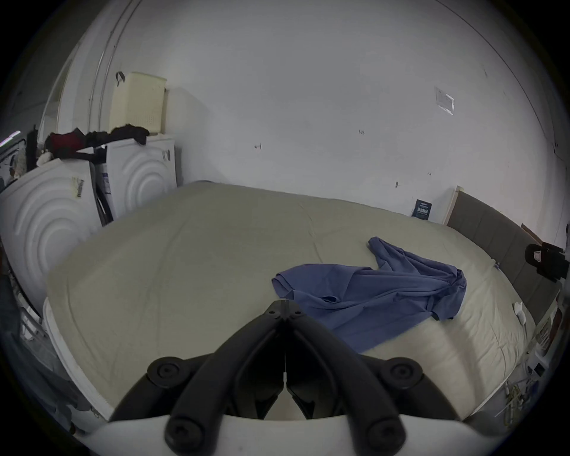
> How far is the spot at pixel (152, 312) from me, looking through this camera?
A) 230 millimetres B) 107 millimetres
A
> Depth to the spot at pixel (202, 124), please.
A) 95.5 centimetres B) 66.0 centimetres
A
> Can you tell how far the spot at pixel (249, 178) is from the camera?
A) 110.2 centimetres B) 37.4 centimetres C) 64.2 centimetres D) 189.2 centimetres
A
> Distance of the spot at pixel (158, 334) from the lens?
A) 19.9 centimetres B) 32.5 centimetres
A
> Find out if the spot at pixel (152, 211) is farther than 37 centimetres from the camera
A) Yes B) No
A
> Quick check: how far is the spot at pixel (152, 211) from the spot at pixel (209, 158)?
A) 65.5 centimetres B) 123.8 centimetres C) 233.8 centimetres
A
